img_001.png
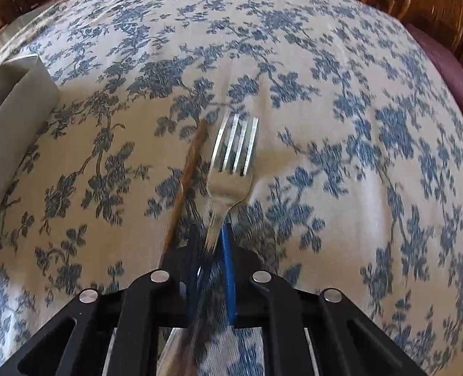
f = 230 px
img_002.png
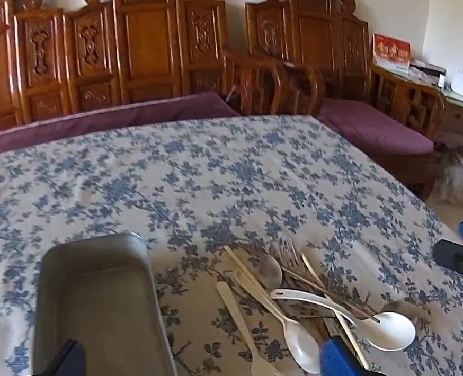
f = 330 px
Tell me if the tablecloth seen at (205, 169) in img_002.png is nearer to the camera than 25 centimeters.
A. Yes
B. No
B
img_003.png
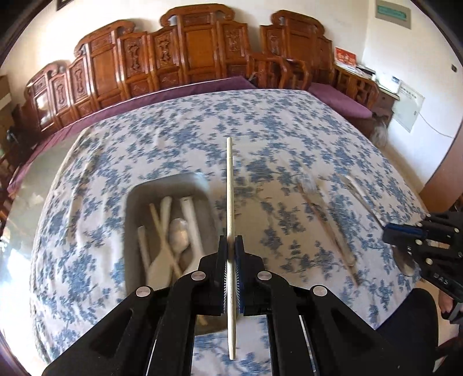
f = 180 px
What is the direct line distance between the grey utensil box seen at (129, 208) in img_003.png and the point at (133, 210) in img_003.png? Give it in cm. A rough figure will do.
1 centimeter
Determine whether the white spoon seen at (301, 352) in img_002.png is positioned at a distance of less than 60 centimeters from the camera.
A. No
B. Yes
B
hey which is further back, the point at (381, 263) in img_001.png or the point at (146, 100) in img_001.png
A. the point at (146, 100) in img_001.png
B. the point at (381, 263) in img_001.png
A
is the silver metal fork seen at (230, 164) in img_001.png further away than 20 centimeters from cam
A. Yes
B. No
B
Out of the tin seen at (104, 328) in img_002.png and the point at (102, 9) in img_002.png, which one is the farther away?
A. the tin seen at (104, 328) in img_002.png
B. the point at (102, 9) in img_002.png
B
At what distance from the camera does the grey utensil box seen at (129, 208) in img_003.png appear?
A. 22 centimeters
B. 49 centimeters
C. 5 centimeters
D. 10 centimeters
A
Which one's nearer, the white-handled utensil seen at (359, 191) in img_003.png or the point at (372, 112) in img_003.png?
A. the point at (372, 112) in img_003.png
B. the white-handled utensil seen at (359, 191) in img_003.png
B
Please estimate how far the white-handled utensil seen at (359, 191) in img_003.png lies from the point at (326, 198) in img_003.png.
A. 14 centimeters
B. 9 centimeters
B
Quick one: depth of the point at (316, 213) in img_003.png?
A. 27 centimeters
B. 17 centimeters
A
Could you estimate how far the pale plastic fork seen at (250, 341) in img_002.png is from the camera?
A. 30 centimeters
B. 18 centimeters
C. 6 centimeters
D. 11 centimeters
A
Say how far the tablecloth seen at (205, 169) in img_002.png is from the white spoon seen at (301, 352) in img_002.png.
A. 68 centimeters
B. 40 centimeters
B
